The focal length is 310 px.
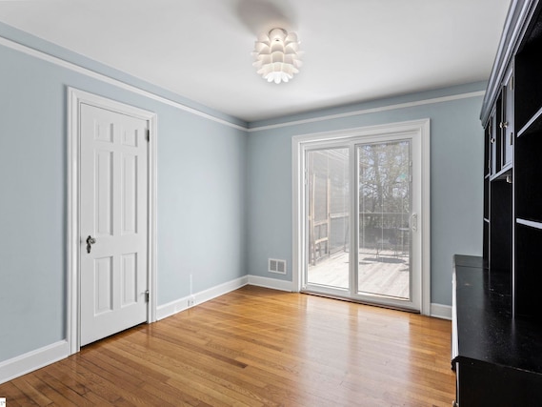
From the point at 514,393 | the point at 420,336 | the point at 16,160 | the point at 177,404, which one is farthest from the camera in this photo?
the point at 420,336

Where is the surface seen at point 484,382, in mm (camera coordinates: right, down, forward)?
(738, 619, 1043)

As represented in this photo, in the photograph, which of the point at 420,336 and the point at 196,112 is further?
the point at 196,112

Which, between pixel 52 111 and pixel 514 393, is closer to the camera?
pixel 514 393

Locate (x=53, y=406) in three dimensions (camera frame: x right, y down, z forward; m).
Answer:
(-1.37, 1.28, 2.01)

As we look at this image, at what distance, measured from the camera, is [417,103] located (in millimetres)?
3484

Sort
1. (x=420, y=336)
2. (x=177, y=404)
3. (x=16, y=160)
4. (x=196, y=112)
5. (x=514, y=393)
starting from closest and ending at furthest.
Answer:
(x=514, y=393) → (x=177, y=404) → (x=16, y=160) → (x=420, y=336) → (x=196, y=112)

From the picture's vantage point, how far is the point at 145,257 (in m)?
3.34

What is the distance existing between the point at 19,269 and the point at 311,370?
91.1 inches

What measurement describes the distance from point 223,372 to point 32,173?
210 centimetres

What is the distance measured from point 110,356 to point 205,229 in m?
1.79

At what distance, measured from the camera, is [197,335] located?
3050mm

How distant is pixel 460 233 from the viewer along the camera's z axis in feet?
10.8

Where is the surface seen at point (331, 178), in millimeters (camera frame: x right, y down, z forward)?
(843, -340, 4236)

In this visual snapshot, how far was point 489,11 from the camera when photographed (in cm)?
199

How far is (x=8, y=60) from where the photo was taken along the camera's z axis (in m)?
2.31

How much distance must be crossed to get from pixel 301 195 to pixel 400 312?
1.94 meters

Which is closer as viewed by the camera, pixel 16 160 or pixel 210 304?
pixel 16 160

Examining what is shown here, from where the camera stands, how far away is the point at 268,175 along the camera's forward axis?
4.65 meters

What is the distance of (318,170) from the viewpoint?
14.2 ft

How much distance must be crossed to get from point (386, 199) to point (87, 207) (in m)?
3.21

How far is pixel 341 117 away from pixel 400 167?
3.25 ft

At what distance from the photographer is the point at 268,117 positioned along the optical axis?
4572 millimetres
